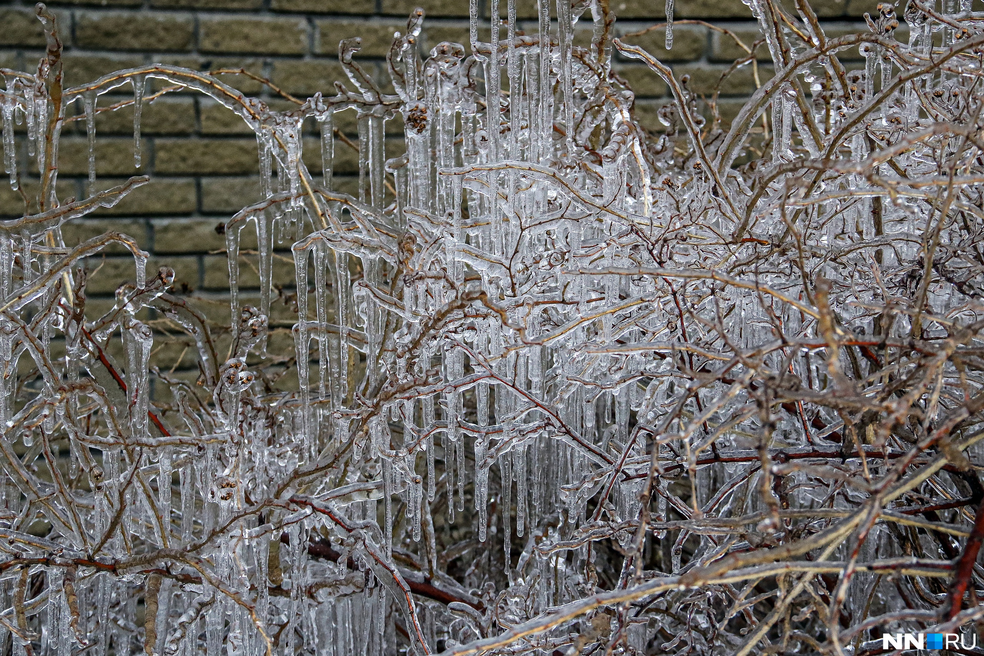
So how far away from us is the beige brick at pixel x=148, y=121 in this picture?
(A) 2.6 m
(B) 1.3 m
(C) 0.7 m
A

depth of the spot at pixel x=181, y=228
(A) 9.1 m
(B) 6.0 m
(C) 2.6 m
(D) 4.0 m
C

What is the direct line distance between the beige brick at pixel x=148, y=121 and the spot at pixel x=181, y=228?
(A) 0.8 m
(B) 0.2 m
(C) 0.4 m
B

